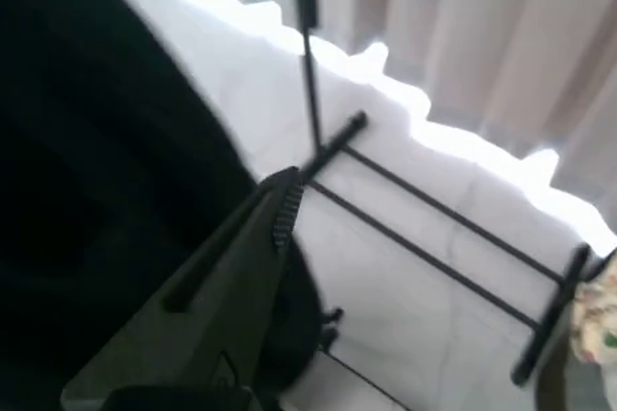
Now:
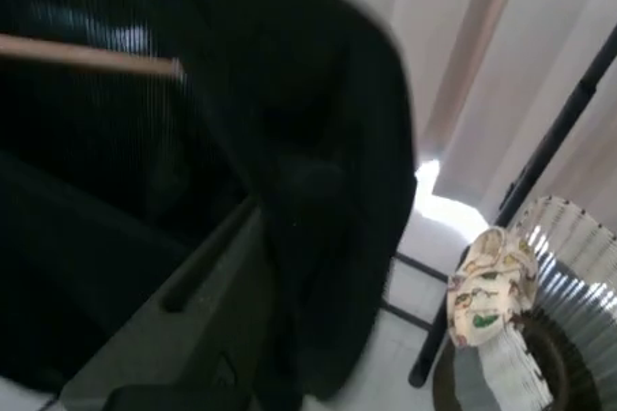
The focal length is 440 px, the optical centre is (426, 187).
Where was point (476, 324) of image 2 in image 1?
[606, 342]
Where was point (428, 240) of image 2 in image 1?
[539, 233]
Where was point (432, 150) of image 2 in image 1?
[553, 140]
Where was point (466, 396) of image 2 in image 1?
[580, 410]
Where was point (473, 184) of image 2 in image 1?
[595, 179]
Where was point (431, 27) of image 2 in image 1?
[570, 10]
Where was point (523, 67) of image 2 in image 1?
out of view
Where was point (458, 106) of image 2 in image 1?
[589, 96]
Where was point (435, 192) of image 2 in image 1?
[552, 184]
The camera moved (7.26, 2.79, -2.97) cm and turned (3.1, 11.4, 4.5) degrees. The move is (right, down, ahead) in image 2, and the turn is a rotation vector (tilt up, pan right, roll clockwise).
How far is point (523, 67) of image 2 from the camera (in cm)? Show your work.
In image 1: out of view, so can't triangulate
Estimated depth ≈ 92.6 cm
